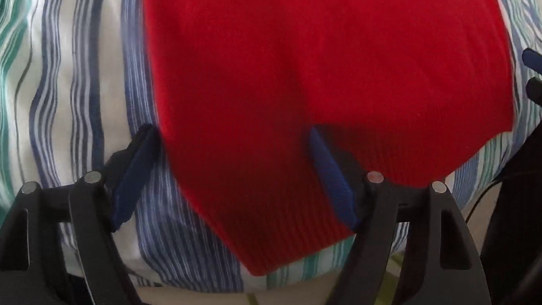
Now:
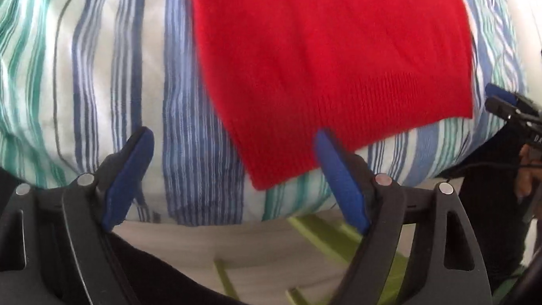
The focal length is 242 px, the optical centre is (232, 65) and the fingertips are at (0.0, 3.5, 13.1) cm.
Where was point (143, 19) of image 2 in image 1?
[99, 92]
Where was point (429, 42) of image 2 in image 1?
[464, 54]
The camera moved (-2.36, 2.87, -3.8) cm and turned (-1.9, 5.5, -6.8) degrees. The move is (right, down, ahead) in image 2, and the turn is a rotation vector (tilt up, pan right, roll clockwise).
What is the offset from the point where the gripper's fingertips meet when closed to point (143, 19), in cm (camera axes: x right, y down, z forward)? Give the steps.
In image 1: (99, 92)
Lens distortion: too large to triangulate
Estimated depth ≈ 13.8 cm
Right of the camera ≈ -5.4 cm
Down from the camera ≈ -2.8 cm
From the fingertips = (right, down, depth) − fingertips = (-5.4, -2.8, 13.8) − (0.0, 3.5, 13.1) = (-5.4, -6.3, 0.7) cm
Between the fingers? no
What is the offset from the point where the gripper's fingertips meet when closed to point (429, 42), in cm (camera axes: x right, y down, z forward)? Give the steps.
In image 1: (464, 54)
Lens distortion: too large to triangulate
Estimated depth ≈ 17.0 cm
Right of the camera ≈ 18.5 cm
Down from the camera ≈ -2.2 cm
From the fingertips = (right, down, depth) − fingertips = (18.5, -2.2, 17.0) − (0.0, 3.5, 13.1) = (18.5, -5.7, 3.9) cm
Between the fingers? no
